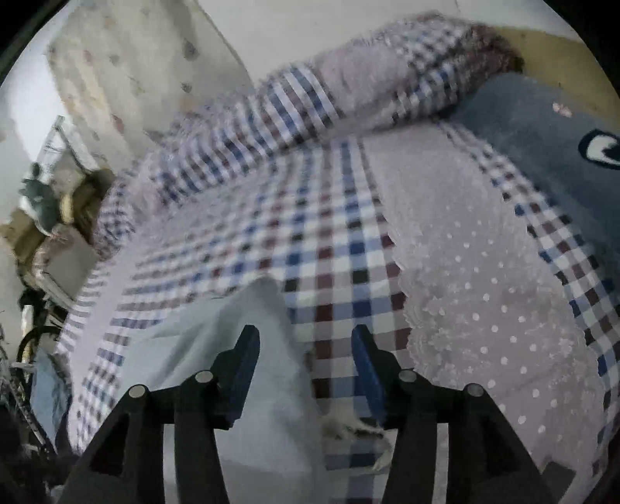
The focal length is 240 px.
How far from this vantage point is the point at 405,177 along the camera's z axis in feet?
1.408

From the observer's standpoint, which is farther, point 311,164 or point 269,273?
point 311,164

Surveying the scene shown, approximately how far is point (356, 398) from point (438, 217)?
296mm

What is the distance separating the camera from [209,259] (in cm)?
47.4

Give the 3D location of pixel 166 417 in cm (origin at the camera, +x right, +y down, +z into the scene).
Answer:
(-5.0, 5.2, 6.2)

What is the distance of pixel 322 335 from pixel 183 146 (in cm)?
75.8

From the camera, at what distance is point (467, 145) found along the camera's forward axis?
0.441 metres

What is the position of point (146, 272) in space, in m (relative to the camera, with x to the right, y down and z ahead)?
(-0.452, 0.008, 0.568)

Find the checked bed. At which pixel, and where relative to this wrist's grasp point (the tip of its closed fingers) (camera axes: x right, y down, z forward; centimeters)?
(310, 240), offset (0.6, -8.5, 27.6)

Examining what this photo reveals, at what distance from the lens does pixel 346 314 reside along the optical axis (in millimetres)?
299

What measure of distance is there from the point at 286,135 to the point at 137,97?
3.442 ft

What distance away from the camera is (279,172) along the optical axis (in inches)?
23.67

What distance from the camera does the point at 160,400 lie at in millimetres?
65

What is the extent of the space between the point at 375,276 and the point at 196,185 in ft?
2.238

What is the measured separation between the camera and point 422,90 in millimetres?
457

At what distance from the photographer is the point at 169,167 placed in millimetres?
671

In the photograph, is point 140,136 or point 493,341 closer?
point 493,341

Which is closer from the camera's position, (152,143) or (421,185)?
(421,185)
